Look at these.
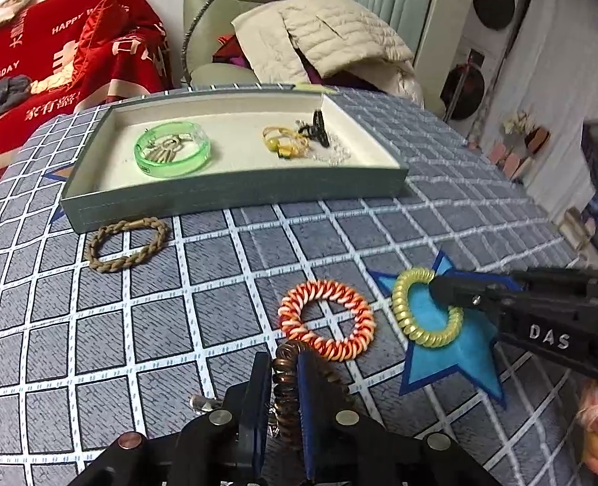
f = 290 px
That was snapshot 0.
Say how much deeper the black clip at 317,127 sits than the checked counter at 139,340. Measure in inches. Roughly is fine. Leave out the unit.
7
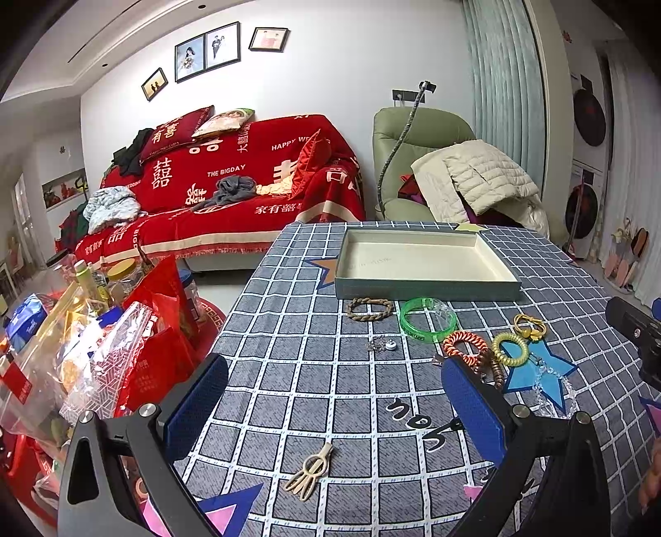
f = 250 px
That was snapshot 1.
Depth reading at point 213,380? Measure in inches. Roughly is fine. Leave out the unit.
3
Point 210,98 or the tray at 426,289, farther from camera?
point 210,98
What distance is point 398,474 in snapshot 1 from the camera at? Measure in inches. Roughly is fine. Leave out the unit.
6
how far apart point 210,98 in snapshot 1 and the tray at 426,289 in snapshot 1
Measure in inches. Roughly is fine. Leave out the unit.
91
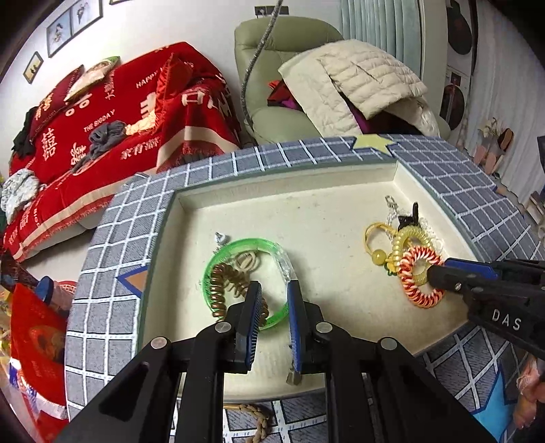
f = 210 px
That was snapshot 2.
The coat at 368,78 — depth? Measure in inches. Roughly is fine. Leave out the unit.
17
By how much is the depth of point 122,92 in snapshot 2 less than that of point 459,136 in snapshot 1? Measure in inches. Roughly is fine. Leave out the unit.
16
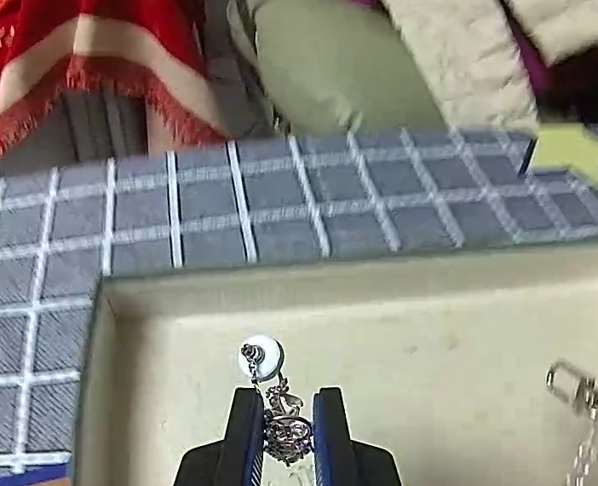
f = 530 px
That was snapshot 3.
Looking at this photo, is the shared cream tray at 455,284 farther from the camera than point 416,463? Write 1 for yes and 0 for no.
1
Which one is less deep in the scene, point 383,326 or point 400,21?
point 383,326
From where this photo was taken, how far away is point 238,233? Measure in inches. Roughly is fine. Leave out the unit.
11
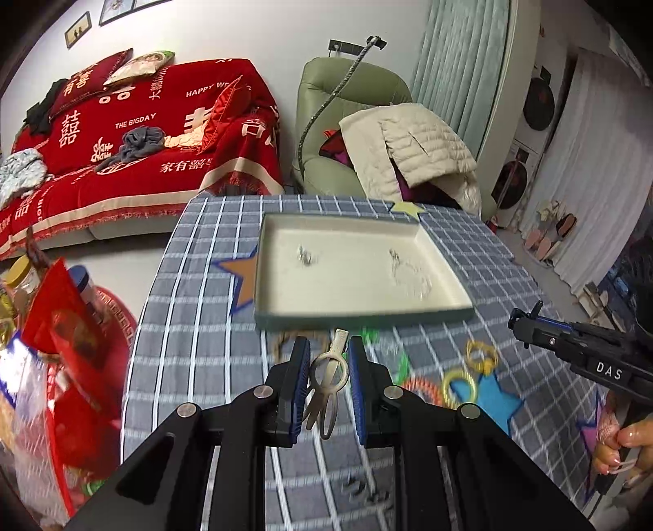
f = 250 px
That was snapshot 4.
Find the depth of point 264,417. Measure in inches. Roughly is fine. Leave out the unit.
3
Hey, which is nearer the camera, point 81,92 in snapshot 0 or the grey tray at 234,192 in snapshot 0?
grey tray at 234,192 in snapshot 0
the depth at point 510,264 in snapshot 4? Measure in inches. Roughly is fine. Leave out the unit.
19
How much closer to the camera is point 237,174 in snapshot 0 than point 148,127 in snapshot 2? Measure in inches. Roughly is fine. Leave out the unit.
28
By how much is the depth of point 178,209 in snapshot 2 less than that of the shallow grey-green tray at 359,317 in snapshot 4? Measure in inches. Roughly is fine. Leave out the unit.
2
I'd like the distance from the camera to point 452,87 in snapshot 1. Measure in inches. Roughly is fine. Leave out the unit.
56
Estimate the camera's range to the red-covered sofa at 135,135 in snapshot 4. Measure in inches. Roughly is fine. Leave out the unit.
33
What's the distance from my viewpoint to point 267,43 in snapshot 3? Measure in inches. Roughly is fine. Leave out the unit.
26
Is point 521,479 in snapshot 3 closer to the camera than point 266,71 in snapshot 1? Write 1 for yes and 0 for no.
1
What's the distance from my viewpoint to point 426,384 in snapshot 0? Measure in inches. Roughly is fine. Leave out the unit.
6
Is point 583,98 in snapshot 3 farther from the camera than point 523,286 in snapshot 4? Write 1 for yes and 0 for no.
1
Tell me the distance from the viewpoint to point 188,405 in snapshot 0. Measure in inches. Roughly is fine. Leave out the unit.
5
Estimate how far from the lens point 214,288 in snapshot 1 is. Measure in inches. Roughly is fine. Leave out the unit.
57
